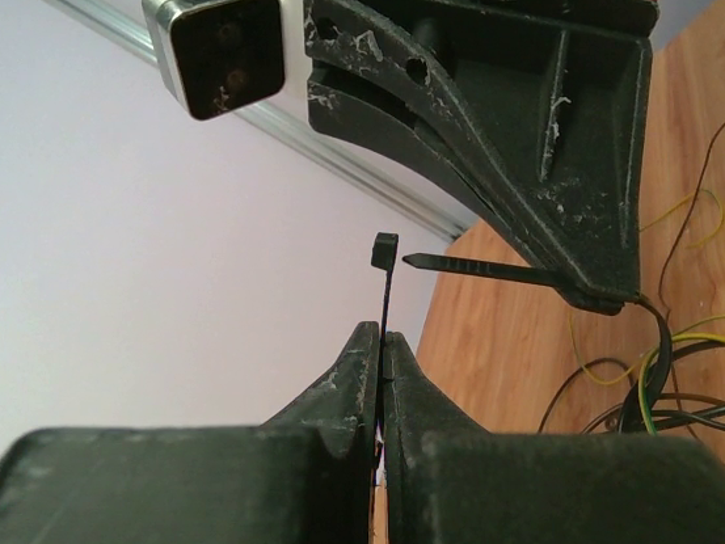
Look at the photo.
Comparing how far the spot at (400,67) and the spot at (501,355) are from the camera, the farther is the spot at (501,355).
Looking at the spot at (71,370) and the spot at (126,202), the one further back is the spot at (126,202).
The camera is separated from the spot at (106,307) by 631 mm.
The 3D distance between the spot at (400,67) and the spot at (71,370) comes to 577 mm.
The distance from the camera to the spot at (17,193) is 653 mm.
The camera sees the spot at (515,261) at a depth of 605 mm.
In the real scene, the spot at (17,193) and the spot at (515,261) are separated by 624 mm, point to point.
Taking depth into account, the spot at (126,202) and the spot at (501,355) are 532 mm apart.
